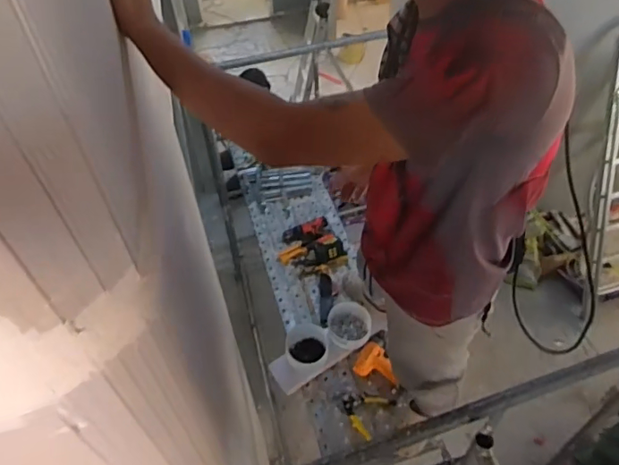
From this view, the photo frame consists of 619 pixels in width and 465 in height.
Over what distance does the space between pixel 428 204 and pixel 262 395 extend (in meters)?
2.025

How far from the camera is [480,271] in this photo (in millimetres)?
829

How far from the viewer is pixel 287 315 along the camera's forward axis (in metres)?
1.961

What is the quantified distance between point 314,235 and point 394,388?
72.0 cm

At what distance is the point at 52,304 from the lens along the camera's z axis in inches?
17.68

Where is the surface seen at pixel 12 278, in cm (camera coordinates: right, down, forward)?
(-24.2, 3.7, 41.2)

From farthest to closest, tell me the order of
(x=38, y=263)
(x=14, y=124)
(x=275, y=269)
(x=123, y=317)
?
(x=275, y=269) → (x=123, y=317) → (x=38, y=263) → (x=14, y=124)

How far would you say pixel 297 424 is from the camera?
274.2cm

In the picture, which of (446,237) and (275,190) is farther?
(275,190)

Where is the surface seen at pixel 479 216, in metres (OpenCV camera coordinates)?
(0.251, -0.023, 0.745)

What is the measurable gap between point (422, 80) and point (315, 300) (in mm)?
1530

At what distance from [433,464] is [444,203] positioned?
3.897ft

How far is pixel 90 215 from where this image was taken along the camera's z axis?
434 millimetres

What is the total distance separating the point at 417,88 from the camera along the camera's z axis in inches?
22.07

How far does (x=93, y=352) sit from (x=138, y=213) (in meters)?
0.151

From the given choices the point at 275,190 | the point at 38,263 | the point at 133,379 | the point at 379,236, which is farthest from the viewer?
the point at 275,190

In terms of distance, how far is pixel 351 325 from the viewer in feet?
6.156

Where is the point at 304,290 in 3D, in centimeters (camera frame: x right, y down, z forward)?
(-1.9, 23.0, 204.5)

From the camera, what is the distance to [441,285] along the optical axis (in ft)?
2.913

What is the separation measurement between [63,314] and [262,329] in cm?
195.6

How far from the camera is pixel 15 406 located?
56.1cm

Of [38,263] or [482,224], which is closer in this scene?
[38,263]

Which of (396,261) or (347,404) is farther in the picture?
(347,404)
